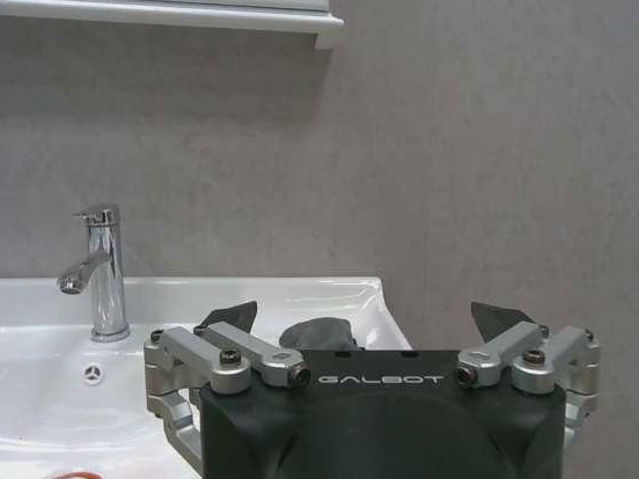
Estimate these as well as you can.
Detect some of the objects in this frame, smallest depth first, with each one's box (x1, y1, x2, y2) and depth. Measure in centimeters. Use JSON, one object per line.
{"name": "gray cloth", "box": [279, 317, 360, 351], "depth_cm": 57.0}
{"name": "chrome faucet", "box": [58, 205, 130, 342], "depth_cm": 61.8}

